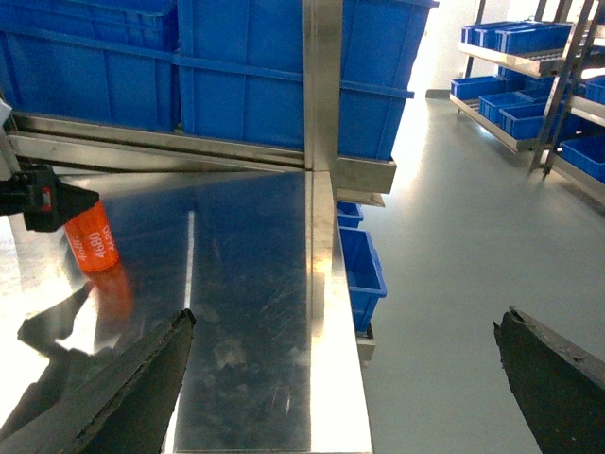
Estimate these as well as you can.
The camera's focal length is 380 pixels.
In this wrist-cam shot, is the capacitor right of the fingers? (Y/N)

N

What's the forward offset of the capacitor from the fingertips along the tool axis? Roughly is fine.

302 mm

